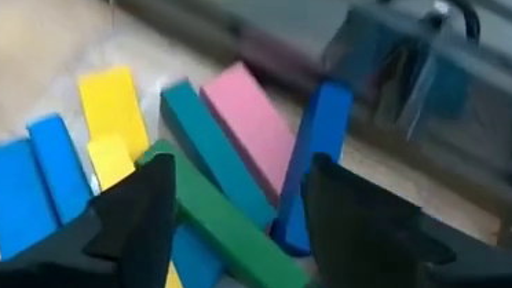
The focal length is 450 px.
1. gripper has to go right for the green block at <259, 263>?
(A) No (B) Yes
B
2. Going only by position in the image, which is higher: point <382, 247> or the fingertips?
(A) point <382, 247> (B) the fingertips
B
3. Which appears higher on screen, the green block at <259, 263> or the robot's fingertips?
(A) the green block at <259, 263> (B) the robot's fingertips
B
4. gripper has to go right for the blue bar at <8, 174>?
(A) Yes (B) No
B
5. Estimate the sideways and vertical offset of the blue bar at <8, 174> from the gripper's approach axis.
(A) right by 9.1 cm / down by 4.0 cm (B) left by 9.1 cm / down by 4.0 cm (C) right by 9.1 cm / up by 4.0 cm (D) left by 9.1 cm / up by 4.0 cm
B
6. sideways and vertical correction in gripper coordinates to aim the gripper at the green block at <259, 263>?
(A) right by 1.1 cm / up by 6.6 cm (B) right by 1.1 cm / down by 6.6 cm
B
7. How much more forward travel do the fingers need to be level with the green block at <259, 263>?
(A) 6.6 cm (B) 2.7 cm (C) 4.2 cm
C
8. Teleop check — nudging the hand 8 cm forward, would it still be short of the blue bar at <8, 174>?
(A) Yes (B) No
B
